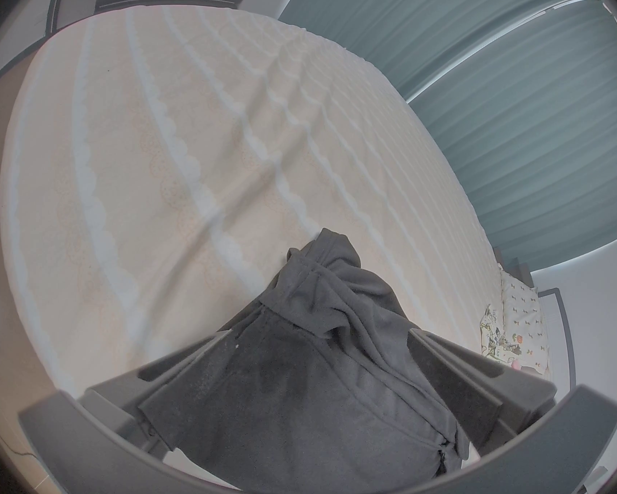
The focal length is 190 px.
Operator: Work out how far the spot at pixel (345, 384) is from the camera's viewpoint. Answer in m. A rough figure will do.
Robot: Roughly 0.13 metres.
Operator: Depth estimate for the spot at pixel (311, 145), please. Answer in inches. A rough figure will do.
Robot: It's roughly 9 inches from the lens.
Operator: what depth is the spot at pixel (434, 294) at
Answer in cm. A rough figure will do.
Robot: Approximately 28 centimetres.
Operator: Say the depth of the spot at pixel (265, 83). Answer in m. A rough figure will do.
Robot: I'd estimate 0.21 metres.
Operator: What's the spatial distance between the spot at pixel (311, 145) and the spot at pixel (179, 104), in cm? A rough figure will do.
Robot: My estimate is 16 centimetres.
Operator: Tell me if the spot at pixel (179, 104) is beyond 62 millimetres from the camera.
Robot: Yes
